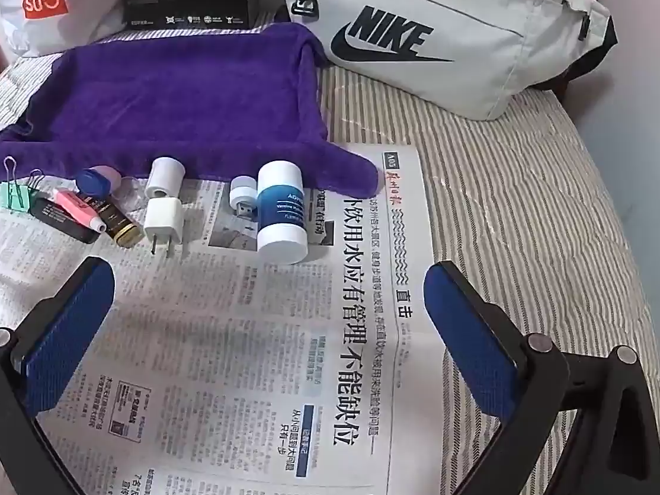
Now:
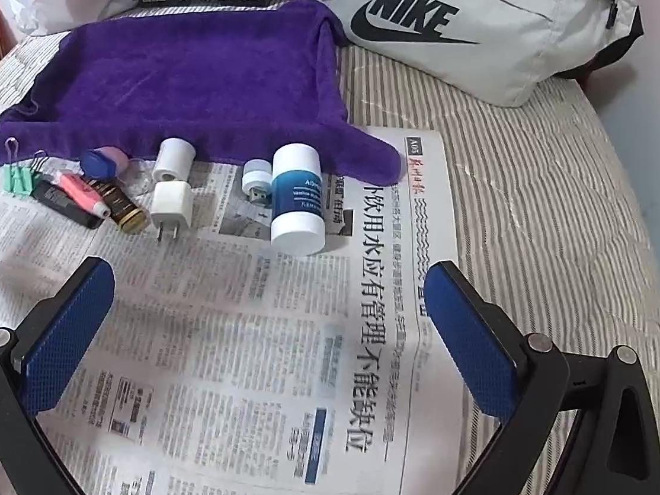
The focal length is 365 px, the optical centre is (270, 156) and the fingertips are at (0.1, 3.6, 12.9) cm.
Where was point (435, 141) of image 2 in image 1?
[412, 156]
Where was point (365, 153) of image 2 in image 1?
[344, 168]
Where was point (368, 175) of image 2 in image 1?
[347, 188]
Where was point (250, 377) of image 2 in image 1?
[241, 377]
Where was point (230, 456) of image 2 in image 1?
[224, 452]
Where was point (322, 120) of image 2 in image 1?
[304, 139]
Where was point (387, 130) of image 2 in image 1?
[365, 146]
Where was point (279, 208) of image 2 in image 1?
[264, 220]
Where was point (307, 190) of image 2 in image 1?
[290, 204]
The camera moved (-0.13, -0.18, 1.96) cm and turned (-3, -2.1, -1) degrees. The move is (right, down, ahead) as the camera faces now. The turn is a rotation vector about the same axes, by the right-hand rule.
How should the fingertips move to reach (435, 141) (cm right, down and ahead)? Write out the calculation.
Match in image 1: (412, 156)
Lens distortion: small
Without the rotation = (412, 156) rotated by (3, 2.1, 1) degrees = (428, 139)
Shift in x = 428 - 435 = -7 px, too small to triangulate
Depth ≈ 29.5 cm
Right of the camera ≈ 14.4 cm
Down from the camera ≈ -1.3 cm
From the fingertips = (right, down, depth) - fingertips = (14.4, -1.3, 29.5) - (0.1, 3.6, 12.9) = (14.3, -4.9, 16.6) cm
If I closed now, would that point be between the fingertips? no
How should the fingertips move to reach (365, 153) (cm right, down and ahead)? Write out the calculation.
Match in image 1: (344, 168)
Lens distortion: small
Without the rotation = (344, 168) rotated by (3, 2.1, 1) degrees = (358, 150)
Shift in x = 358 - 365 = -7 px, too small to triangulate
Depth ≈ 27.1 cm
Right of the camera ≈ 7.2 cm
Down from the camera ≈ -0.3 cm
From the fingertips = (right, down, depth) - fingertips = (7.2, -0.3, 27.1) - (0.1, 3.6, 12.9) = (7.1, -3.9, 14.2) cm
If I closed now, would that point be between the fingertips? no
